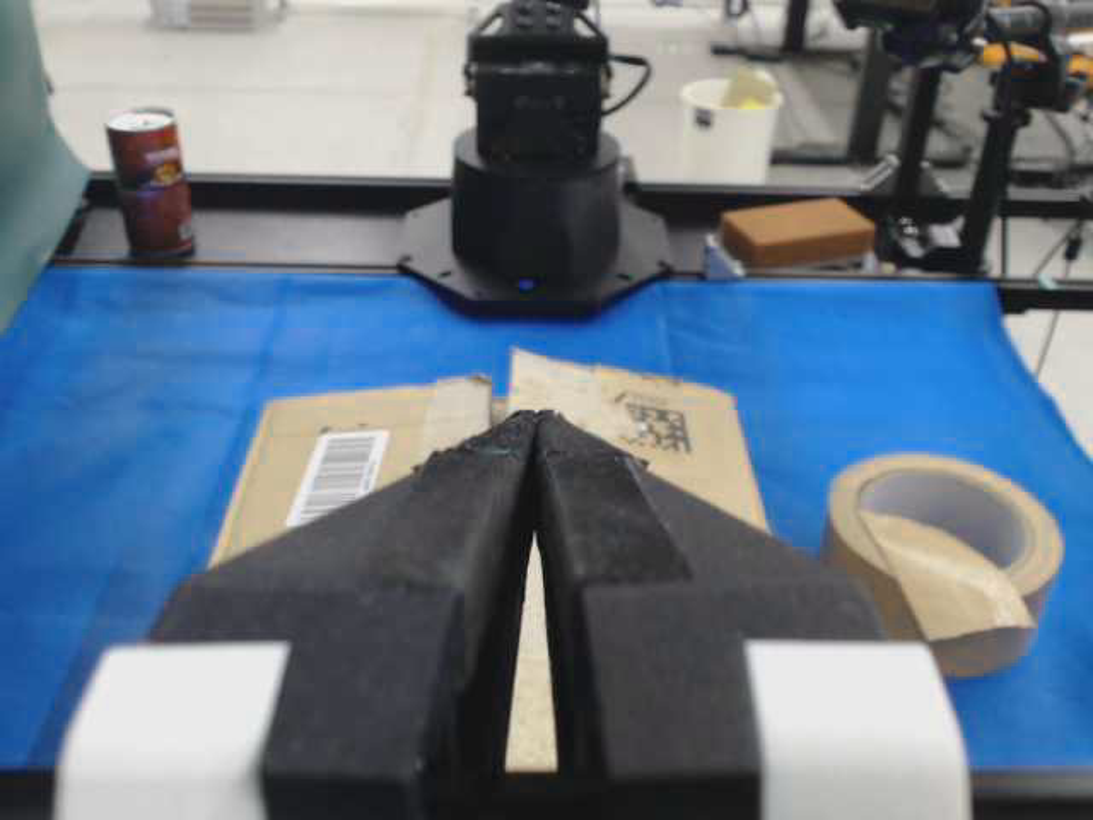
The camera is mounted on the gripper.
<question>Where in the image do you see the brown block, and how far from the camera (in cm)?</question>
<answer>x=796, y=231, 82.4 cm</answer>
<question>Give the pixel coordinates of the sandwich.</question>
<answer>Not in view.</answer>
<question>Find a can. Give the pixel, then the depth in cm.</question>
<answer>x=156, y=180, 82.8 cm</answer>
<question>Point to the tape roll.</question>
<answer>x=946, y=557</answer>
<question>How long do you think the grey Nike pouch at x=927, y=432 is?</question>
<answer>No grey Nike pouch in this image.</answer>
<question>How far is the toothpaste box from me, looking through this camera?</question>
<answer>Not in frame.</answer>
